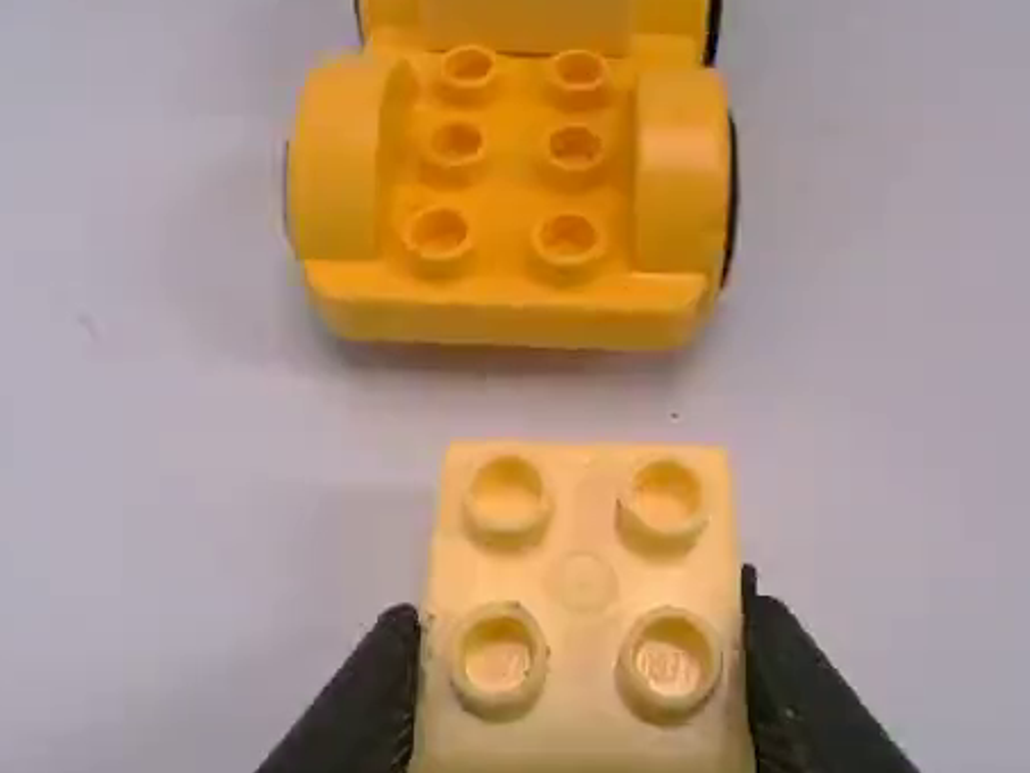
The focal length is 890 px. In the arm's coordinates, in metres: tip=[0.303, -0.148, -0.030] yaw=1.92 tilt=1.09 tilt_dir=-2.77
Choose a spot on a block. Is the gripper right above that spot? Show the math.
Block: pixel (485, 198)
Spot straight below the gripper: (583, 653)
Gap right in the picture ≈ -0.012 m
Gap up in the picture ≈ 0.055 m
Picture right, in the arm's axes = (cos(yaw), sin(yaw)) = (cos(1.92), sin(1.92)) = (-0.342, 0.940)
Picture up, in the arm's axes = (-sin(yaw), cos(yaw)) = (-0.940, -0.342)
Move = gap right * picture right + gap up * picture up = -0.012 * (-0.342, 0.940) + 0.055 * (-0.940, -0.342) = (-0.048, -0.030) m
Target = tip + move = (0.303, -0.148) + (-0.048, -0.030) = (0.255, -0.178) m
Length of the move = sqrt((-0.048)^2 + (-0.030)^2) = 0.057 m
Lined up (within 0.02 m)? 0.057 >= 0.02, so no
